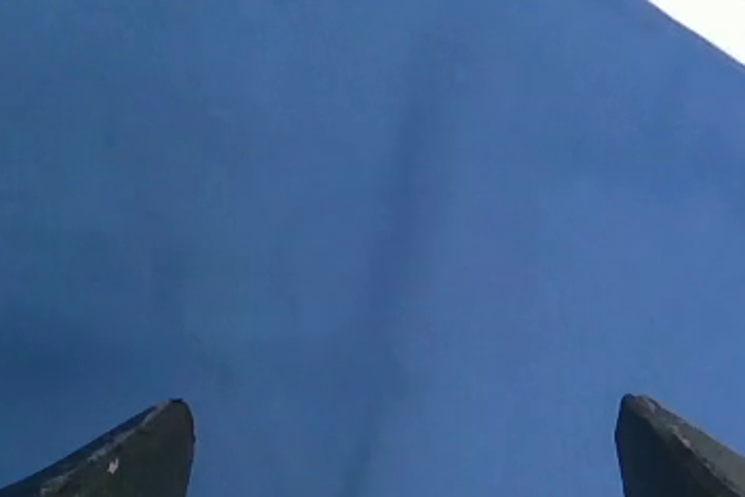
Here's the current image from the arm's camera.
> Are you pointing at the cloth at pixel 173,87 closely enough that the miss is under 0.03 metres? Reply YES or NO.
NO
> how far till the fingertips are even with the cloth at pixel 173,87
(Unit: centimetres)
11.1 centimetres
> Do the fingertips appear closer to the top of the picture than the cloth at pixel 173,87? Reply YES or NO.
NO
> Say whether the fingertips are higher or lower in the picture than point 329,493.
higher
